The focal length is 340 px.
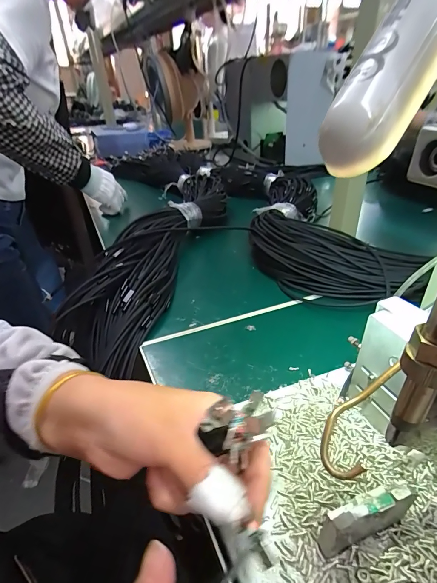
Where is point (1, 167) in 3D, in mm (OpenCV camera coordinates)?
(-429, -233, 729)

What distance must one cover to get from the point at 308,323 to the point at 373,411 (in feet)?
0.510

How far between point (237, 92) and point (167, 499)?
1.301m

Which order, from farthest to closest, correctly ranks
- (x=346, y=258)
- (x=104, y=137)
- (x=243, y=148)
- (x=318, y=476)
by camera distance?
(x=104, y=137) → (x=243, y=148) → (x=346, y=258) → (x=318, y=476)

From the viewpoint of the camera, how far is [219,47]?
1269 mm

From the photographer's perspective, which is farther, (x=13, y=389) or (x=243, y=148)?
(x=243, y=148)

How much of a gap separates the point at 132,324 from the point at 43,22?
1.797ft

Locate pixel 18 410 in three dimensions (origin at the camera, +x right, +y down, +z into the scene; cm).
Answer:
(-12.8, 7.9, 21.0)

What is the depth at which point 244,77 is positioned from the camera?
3.769 ft

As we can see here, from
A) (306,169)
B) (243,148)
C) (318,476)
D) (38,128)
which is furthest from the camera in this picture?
(243,148)

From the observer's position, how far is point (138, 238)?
50.1 centimetres

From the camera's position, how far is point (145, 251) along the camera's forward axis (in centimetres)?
50.6

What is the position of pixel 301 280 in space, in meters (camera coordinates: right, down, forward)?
(0.111, -0.007, 0.450)

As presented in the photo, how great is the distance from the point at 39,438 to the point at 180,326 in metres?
0.201

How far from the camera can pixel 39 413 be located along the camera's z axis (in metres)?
0.212

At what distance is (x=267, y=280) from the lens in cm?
48.9

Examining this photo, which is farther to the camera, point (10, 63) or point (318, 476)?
point (10, 63)

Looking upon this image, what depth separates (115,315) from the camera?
0.417m

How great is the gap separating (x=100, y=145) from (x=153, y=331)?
1.220 meters

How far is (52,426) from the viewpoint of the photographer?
0.672ft

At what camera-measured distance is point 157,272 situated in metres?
0.459

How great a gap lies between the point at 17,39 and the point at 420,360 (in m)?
0.712
